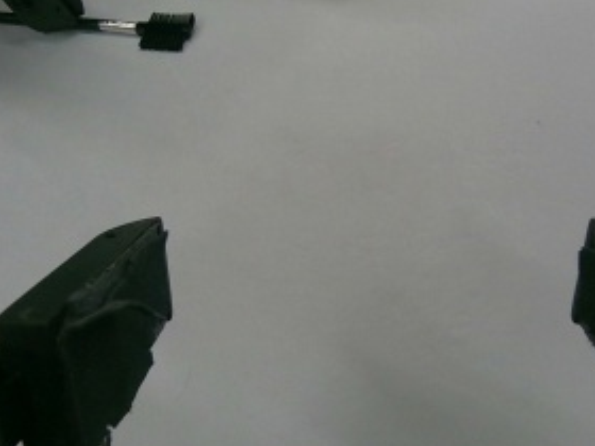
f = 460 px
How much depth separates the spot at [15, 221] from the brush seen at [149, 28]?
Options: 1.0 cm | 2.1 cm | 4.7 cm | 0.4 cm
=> 4.7 cm
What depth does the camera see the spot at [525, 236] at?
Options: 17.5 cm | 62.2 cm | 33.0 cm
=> 17.5 cm
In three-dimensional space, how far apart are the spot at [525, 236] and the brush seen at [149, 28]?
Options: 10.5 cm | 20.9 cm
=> 20.9 cm
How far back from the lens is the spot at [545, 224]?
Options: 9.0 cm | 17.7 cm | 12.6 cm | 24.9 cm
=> 17.7 cm
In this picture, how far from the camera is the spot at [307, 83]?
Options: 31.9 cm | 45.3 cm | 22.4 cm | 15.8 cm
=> 22.4 cm
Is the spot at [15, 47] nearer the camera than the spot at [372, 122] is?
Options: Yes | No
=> No
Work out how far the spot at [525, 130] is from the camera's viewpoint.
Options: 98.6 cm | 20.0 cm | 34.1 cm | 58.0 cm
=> 20.0 cm
